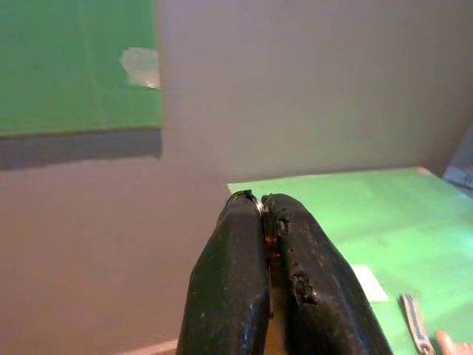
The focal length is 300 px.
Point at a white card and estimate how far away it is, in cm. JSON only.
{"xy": [375, 293], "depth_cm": 35.4}
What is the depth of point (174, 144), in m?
0.46
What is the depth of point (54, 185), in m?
0.44
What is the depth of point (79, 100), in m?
0.37
